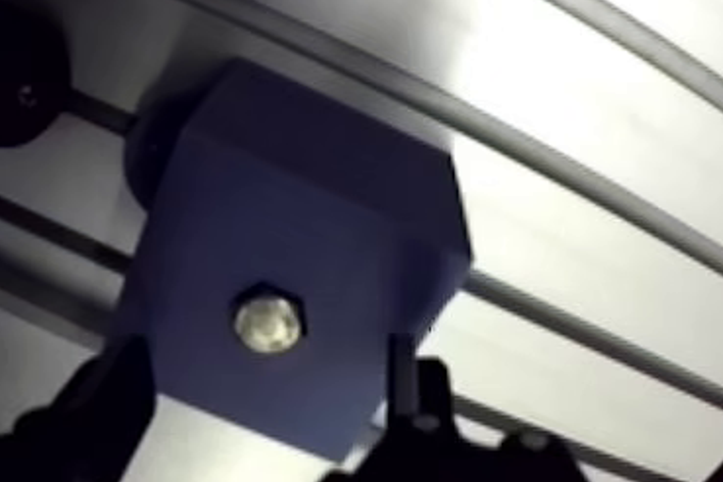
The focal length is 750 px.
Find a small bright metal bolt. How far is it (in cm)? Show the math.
Location: (267, 320)
Opposite edges: (234, 323), (300, 323)
Size in the image = 300 - 234 = 66 px
Actual size ≈ 1.7 cm
Depth = focal length · actual size / size in the image = 750 · 1.7 / 66 = 19.3 cm
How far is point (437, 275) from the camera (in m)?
0.181
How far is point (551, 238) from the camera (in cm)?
25.3
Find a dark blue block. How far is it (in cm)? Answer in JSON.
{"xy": [308, 204], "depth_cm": 17.1}
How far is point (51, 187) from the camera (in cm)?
24.1
